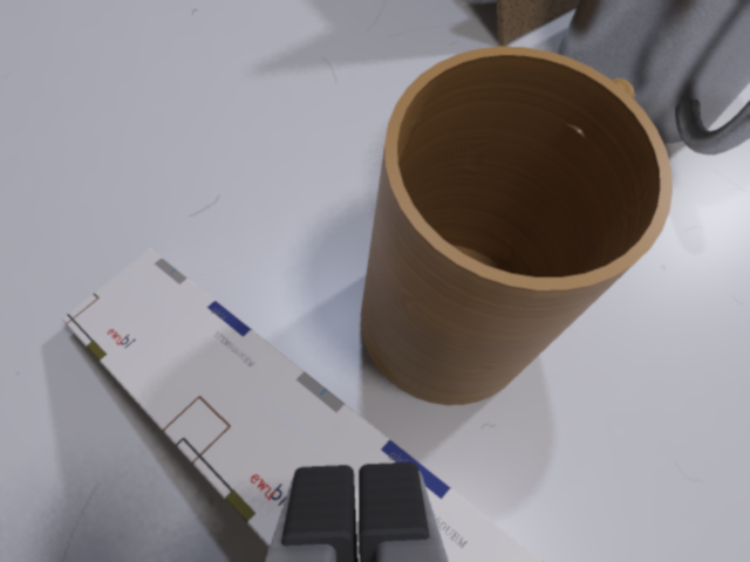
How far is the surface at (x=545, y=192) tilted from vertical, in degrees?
0
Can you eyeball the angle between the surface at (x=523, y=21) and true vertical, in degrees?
23
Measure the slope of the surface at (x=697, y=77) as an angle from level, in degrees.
90
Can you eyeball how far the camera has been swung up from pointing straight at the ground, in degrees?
24
